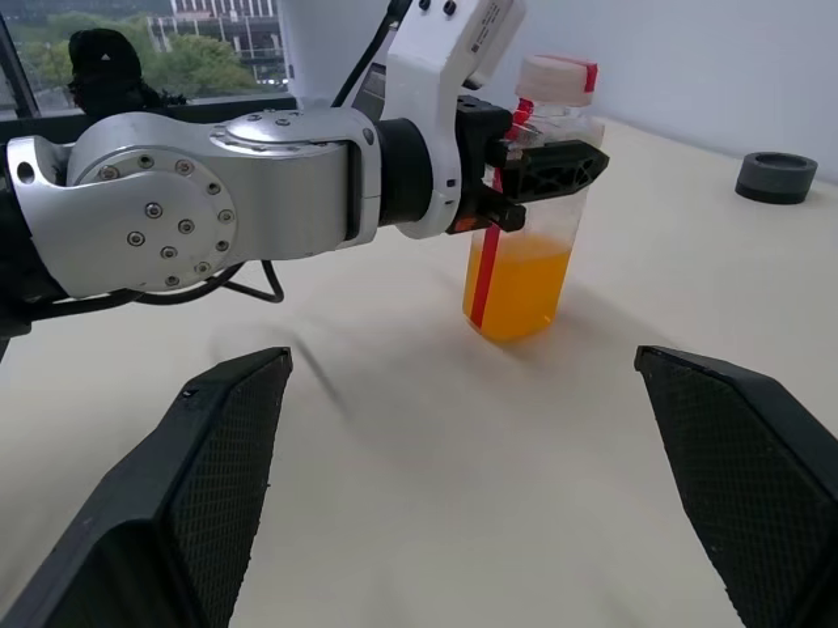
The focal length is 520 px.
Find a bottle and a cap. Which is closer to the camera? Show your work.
Bottle: pixel (516, 268), depth ≈ 29.8 cm
Cap: pixel (551, 79), depth ≈ 24.7 cm
Compare the depths: 24.7 < 29.8
Closer: cap
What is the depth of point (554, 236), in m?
0.291
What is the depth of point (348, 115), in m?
0.217
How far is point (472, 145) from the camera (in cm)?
24.1
